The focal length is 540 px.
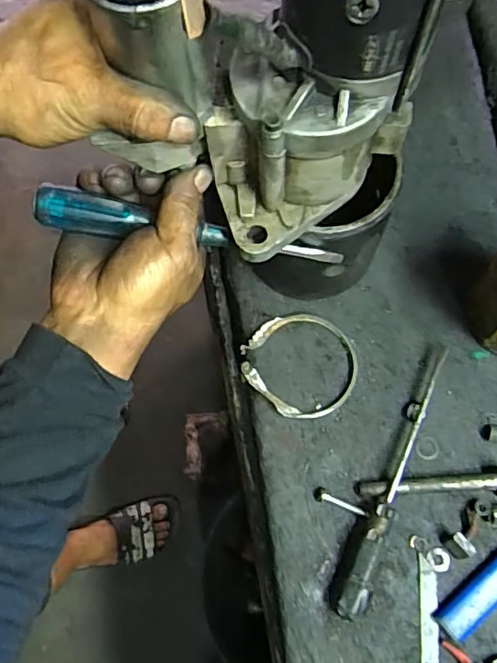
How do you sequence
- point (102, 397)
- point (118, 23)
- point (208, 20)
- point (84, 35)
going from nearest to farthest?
1. point (208, 20)
2. point (118, 23)
3. point (84, 35)
4. point (102, 397)

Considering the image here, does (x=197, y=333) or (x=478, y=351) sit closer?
(x=478, y=351)

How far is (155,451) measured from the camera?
1172 mm

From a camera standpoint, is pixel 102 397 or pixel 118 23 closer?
pixel 118 23

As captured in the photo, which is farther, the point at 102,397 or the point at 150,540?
the point at 150,540

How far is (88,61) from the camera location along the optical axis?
27.6 centimetres

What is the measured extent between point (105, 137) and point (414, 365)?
28.6cm

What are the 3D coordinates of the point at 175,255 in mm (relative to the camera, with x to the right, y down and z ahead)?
(-43, -45, 327)

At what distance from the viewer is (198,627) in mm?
1029

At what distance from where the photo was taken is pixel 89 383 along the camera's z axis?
1.049 ft

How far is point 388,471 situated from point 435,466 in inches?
1.44

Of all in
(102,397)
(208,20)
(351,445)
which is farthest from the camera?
(351,445)

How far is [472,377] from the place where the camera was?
433 mm

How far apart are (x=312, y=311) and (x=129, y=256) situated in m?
0.184

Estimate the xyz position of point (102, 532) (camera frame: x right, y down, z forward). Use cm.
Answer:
(-28.4, 39.1, 104.8)

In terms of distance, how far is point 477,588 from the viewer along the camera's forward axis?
1.217 feet

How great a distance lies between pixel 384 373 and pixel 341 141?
0.208 metres

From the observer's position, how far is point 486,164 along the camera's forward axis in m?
0.485

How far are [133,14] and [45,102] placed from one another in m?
0.069

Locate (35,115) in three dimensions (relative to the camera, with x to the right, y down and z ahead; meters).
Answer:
(-0.109, -0.110, 0.287)

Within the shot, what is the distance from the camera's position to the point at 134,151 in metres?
0.311

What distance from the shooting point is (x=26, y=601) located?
11.67 inches

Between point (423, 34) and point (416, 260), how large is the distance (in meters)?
0.235
